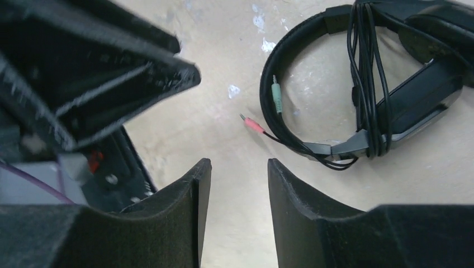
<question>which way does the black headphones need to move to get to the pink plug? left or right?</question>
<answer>left</answer>
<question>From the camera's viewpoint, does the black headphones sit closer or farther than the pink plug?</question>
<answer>closer</answer>
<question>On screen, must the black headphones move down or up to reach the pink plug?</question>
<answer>down</answer>
